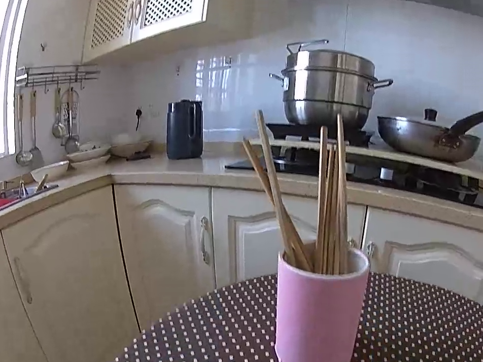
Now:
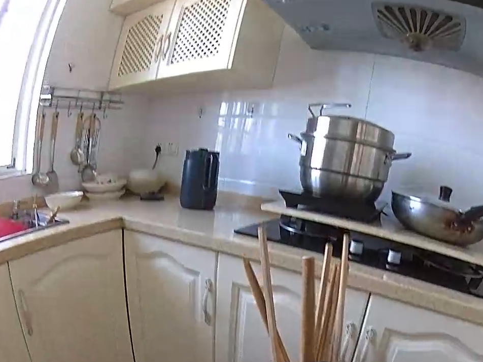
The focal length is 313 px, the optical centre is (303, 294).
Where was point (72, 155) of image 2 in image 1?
[54, 130]
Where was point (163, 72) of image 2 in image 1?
[137, 35]
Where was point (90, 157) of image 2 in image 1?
[72, 129]
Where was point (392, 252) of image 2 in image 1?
[385, 169]
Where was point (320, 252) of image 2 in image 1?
[313, 173]
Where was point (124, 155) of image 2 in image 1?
[106, 124]
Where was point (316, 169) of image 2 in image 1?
[300, 100]
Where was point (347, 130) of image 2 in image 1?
[327, 61]
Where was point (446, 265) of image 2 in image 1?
[439, 183]
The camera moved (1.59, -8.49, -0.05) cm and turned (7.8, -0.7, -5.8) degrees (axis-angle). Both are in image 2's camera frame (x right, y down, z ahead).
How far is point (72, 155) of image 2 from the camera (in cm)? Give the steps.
Match in image 1: (54, 130)
Lens distortion: too large to triangulate
Estimated depth ≈ 103.0 cm
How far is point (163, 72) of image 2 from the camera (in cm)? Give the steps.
Match in image 1: (137, 35)
Lens distortion: too large to triangulate
Estimated depth ≈ 93.5 cm
